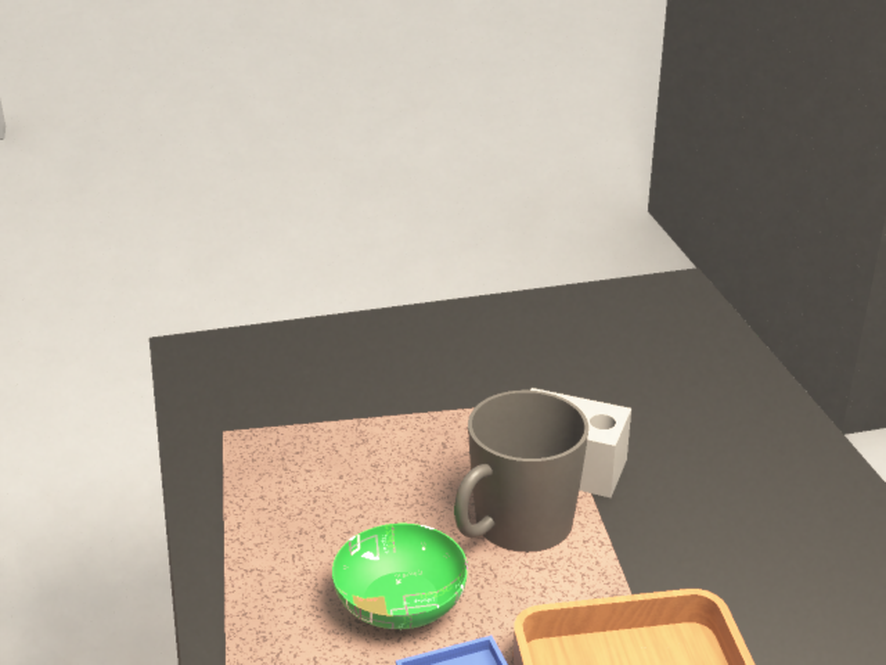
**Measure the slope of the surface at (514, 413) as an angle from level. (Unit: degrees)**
About 86 degrees

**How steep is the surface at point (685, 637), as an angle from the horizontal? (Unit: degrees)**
About 0 degrees

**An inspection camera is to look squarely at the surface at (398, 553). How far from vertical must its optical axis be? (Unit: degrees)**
About 42 degrees

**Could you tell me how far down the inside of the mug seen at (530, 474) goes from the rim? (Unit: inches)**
About 3.4 in

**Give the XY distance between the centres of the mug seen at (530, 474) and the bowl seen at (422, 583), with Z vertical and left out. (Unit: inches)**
About 5.1 in

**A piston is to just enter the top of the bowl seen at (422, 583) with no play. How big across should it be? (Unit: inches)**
About 3.7 in

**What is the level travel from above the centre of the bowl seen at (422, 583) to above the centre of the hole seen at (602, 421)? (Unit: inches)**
About 8.6 in

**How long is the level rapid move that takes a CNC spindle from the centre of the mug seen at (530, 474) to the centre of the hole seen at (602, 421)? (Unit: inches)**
About 3.4 in

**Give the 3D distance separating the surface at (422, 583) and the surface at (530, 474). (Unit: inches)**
About 4.5 in

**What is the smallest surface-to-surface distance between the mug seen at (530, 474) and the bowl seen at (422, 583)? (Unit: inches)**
About 0.3 in

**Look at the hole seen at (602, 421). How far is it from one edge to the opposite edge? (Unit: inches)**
About 0.8 in

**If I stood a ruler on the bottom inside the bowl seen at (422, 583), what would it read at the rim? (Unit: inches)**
About 1.1 in

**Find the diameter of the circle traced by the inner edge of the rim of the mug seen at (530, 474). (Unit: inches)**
About 3.3 in

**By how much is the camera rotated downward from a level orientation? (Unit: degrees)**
About 32 degrees

